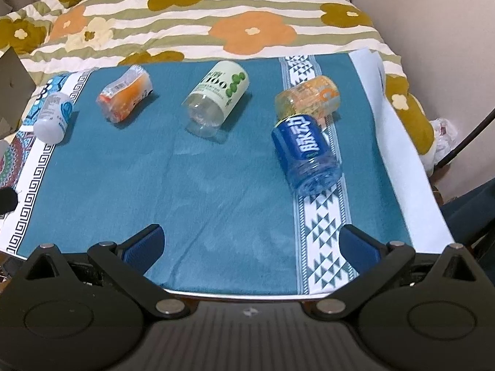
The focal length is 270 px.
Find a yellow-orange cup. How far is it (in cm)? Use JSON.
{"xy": [307, 98], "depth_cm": 34.9}
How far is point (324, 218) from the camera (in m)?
0.319
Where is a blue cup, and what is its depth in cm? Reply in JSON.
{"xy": [306, 153], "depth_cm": 30.3}
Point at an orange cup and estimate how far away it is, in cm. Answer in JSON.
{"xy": [124, 94], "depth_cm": 36.8}
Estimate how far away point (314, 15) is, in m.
0.885
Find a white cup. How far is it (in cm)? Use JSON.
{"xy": [52, 115], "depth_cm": 34.9}
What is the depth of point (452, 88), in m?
0.641
